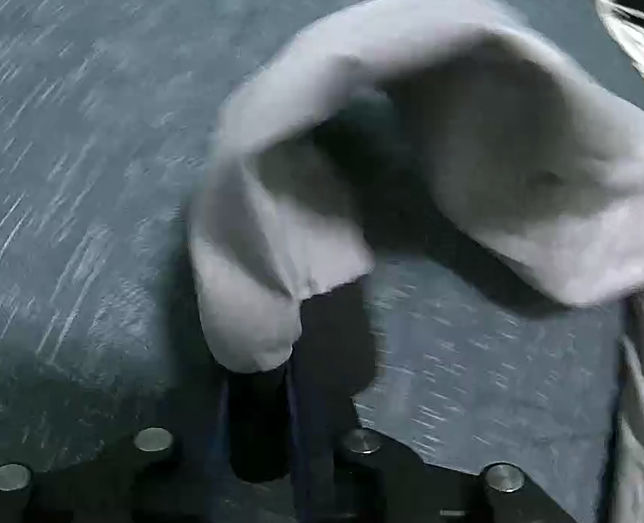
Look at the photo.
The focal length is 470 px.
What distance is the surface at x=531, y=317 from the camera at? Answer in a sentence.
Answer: The camera is separated from the surface at x=531, y=317 by 234 mm.
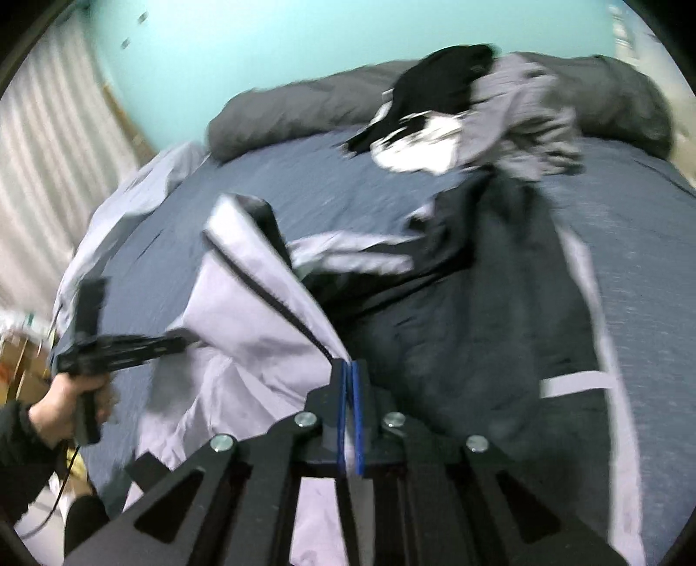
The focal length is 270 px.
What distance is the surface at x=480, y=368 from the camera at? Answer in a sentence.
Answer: The camera is separated from the surface at x=480, y=368 by 219 mm.
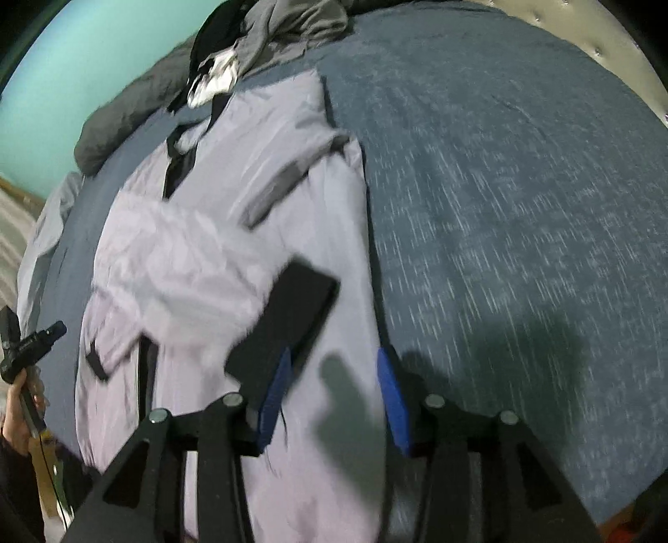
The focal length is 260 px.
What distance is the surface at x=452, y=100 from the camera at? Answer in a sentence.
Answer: The camera is separated from the surface at x=452, y=100 by 215 mm.
